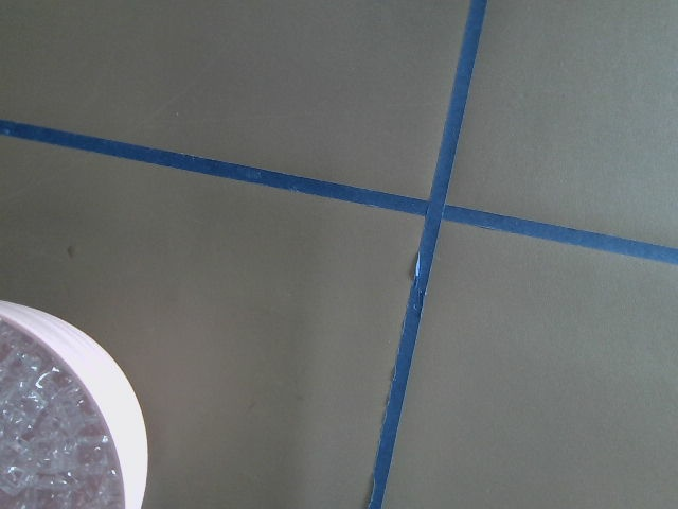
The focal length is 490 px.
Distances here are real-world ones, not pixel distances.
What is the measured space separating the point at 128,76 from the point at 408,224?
20.8cm

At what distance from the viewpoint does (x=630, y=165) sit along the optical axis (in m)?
0.312

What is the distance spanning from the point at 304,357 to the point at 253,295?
2.11 inches

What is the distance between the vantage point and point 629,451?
0.321 metres

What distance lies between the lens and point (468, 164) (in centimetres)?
31.6

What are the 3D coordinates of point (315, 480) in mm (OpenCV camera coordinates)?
(-17, 154, 330)

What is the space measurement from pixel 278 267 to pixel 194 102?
0.398ft

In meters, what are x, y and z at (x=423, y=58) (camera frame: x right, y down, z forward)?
(0.053, -0.124, 0.314)

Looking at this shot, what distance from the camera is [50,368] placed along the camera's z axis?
0.945 feet

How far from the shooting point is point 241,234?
12.75 inches

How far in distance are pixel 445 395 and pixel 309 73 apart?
8.98 inches

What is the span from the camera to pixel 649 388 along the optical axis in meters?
0.318

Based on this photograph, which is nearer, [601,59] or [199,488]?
[601,59]

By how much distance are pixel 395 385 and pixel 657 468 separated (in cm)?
18.0

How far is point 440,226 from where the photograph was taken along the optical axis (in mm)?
318

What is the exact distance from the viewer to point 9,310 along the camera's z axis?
0.245 meters

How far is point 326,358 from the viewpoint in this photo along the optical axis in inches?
12.83

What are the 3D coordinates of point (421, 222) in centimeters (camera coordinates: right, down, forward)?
(5.3, -2.0, 31.9)

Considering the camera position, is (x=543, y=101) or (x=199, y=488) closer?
(x=543, y=101)

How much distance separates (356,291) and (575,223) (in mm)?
148
